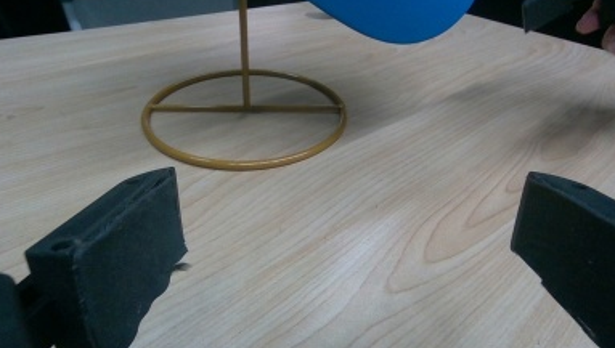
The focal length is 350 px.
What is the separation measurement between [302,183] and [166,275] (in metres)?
0.137

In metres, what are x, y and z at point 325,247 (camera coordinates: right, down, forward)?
(0.009, 0.038, 0.178)

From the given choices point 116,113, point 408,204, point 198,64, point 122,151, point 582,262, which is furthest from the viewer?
point 198,64

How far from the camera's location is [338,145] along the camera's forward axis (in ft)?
0.837

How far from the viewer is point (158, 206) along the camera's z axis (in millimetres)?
81

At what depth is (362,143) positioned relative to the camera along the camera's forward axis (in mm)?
258

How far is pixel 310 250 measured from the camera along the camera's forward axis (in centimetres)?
17.6

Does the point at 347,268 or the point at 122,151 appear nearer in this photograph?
the point at 347,268

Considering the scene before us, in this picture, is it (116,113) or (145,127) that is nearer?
(145,127)

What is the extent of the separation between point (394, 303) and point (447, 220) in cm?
6.7

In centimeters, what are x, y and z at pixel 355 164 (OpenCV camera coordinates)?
(3.3, -0.7, 23.7)

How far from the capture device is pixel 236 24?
1.590ft

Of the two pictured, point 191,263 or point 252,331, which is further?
point 191,263

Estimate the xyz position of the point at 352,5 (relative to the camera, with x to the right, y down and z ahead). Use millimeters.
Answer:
(25, -94, 192)

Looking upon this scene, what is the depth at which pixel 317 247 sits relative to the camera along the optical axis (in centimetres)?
17.8

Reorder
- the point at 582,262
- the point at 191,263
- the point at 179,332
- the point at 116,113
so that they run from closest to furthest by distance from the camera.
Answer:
the point at 582,262 < the point at 179,332 < the point at 191,263 < the point at 116,113

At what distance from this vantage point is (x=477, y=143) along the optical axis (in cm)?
26.5

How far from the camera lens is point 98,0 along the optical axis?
143.5 centimetres

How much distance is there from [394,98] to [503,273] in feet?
0.637

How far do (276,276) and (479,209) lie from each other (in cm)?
12.7

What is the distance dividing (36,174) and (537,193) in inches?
10.11

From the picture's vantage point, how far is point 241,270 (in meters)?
0.165

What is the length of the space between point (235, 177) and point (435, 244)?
0.124 m
